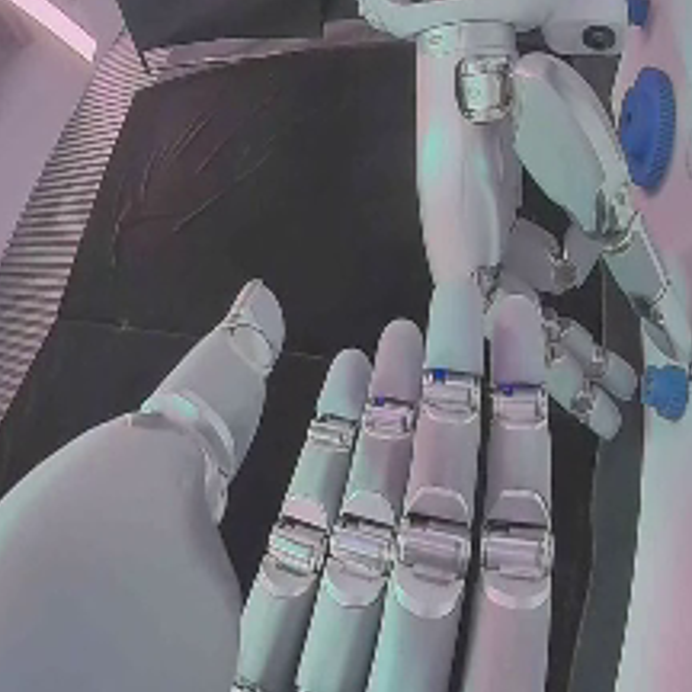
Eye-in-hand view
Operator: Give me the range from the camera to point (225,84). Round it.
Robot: 1.20 m.
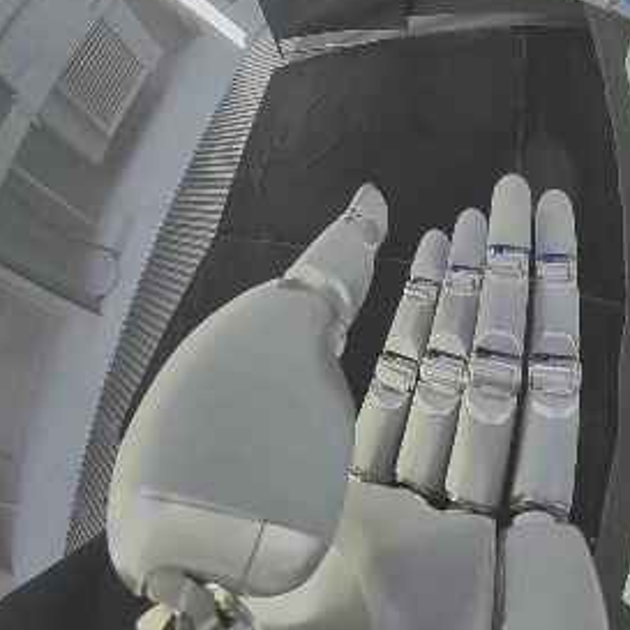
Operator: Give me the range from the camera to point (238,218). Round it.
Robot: 1.14 m.
